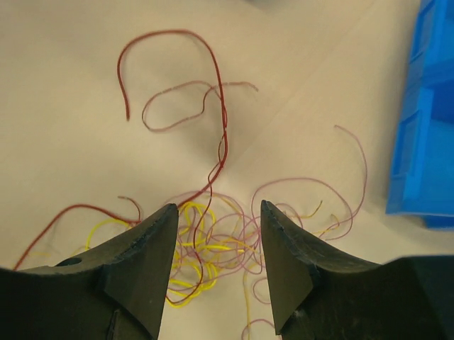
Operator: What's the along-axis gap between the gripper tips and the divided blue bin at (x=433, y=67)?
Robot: Around 188 millimetres forward.
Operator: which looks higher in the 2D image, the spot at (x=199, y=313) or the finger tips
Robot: In the 2D image, the finger tips appear higher than the spot at (x=199, y=313).
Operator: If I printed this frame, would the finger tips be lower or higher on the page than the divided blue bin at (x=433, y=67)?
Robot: In the frame, the finger tips appear lower than the divided blue bin at (x=433, y=67).
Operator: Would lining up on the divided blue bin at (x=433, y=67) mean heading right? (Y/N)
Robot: Y
